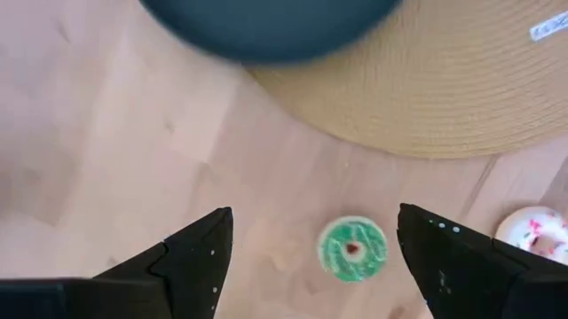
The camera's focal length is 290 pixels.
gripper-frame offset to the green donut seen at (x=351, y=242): Right 3.6 centimetres / down 6.8 centimetres / forward 7.6 centimetres
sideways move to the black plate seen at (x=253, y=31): Left 3.2 centimetres
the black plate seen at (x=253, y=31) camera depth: 18.6 centimetres
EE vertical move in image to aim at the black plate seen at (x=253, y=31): Up
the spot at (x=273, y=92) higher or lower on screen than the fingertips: Higher
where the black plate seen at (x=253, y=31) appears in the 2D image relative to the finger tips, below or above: Above
